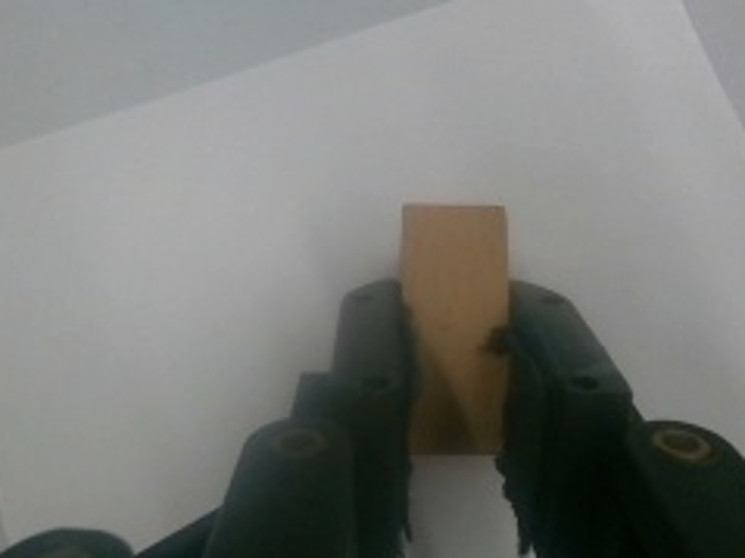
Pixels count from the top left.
Based on the photo, the length of the small wooden block is estimated at 0.034 m.
The small wooden block has a depth from the camera of 0.093 m.
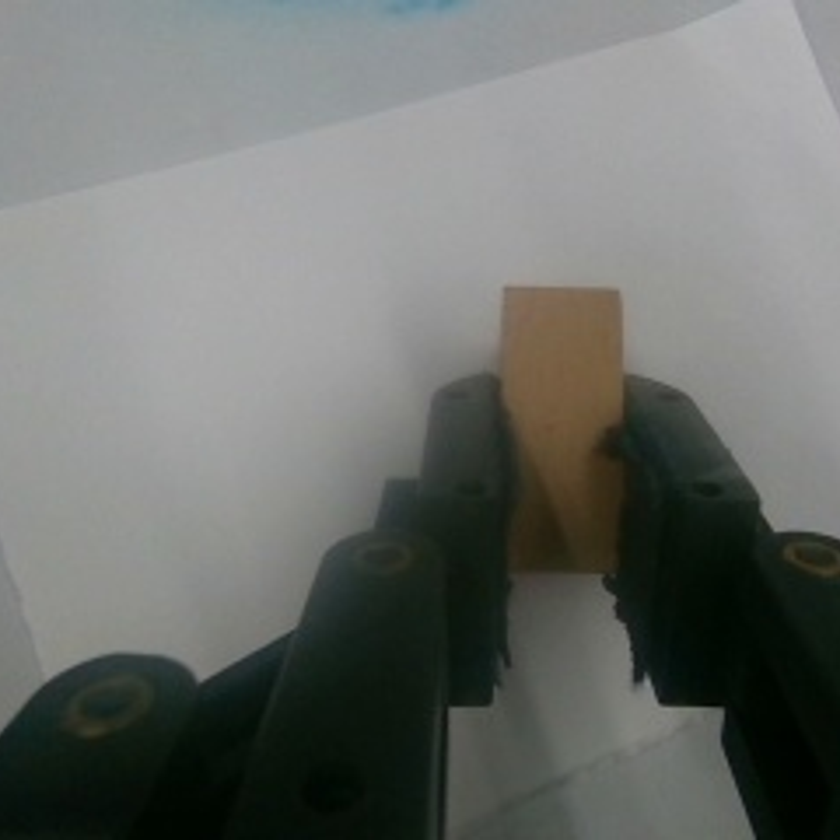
Based on the photo, the length of the small wooden stamp block is estimated at 0.034 m.
The small wooden stamp block has a depth from the camera of 0.092 m.
